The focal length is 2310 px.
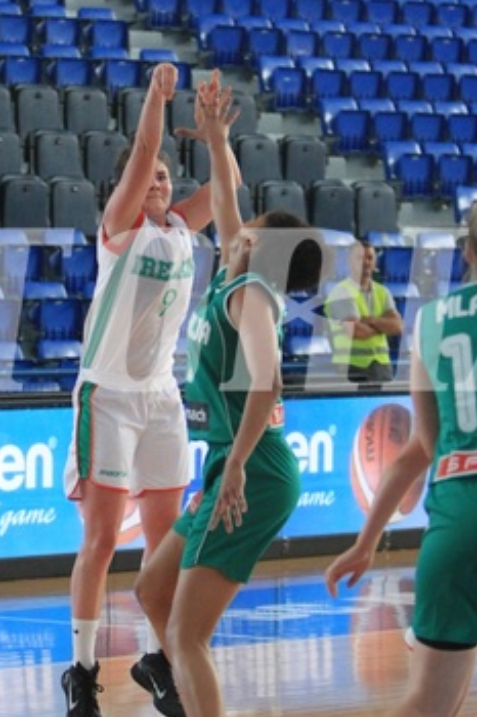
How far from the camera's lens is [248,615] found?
13.0m

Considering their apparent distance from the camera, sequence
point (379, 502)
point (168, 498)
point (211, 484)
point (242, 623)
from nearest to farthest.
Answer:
point (379, 502)
point (211, 484)
point (168, 498)
point (242, 623)

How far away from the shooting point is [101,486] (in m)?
8.60

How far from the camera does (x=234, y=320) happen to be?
705cm

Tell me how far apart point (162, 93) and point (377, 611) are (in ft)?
19.9

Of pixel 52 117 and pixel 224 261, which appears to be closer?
pixel 224 261

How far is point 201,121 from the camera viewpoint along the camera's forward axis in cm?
777

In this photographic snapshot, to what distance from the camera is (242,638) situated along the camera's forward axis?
12021 mm

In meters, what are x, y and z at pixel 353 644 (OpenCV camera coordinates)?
(0.58, 1.44, 11.71)

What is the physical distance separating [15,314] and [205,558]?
9.85 metres

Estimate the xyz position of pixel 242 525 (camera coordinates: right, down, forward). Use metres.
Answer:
(0.01, 0.51, 7.04)

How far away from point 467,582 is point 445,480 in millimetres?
252

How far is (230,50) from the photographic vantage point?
22.2 meters

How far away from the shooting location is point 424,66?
75.2 feet

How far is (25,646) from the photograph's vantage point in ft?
38.3

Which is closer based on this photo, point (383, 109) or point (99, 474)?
point (99, 474)

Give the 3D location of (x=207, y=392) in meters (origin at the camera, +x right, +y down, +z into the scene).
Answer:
(-0.10, 0.11, 7.20)

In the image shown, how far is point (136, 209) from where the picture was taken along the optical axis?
8.08m

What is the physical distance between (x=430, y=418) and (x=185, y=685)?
1.69m

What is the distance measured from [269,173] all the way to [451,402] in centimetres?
1427

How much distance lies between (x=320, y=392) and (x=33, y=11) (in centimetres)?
689

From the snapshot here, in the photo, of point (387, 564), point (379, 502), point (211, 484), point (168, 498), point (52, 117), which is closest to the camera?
point (379, 502)

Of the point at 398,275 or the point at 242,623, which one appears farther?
the point at 398,275
